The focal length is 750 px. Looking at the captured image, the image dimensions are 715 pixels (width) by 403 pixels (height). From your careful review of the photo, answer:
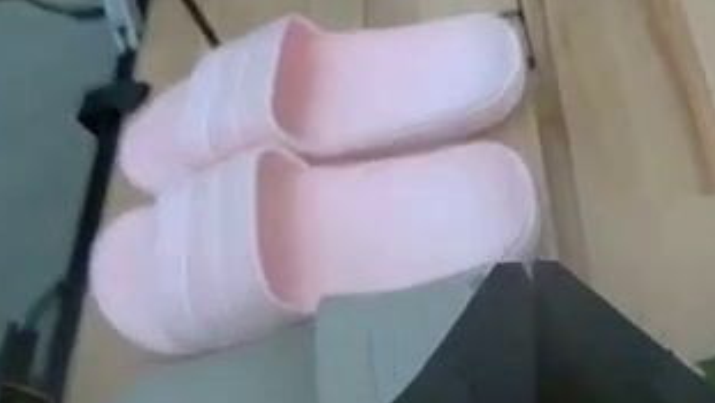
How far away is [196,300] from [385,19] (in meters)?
0.283

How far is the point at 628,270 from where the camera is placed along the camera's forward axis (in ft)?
1.337

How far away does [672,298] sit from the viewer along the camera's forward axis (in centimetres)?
39.2

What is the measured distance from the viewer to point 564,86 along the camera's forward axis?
0.483m

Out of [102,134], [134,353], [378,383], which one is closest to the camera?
[378,383]

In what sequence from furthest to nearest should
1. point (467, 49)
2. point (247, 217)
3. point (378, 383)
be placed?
point (467, 49)
point (247, 217)
point (378, 383)

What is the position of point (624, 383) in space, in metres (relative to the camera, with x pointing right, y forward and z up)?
(0.025, 0.067, -0.017)

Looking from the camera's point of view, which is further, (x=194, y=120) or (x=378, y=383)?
(x=194, y=120)

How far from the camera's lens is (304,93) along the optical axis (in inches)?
17.27

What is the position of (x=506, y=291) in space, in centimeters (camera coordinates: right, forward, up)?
(1.9, 9.2, -1.1)

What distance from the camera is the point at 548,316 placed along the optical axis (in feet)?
0.282

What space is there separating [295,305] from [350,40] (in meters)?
0.178

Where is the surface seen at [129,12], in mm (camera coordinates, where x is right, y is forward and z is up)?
(-191, 656, 161)

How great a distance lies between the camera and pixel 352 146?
42.2cm

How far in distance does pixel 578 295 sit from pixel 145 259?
36.9cm

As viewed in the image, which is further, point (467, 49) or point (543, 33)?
point (543, 33)

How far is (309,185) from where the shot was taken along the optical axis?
1.357ft

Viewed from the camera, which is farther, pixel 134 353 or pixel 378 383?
pixel 134 353

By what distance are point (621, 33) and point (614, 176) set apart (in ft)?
0.374

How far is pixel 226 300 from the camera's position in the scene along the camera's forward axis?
374mm

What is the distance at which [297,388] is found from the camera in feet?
1.198

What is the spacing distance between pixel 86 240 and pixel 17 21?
1.762 meters

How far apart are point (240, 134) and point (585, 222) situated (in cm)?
20.5
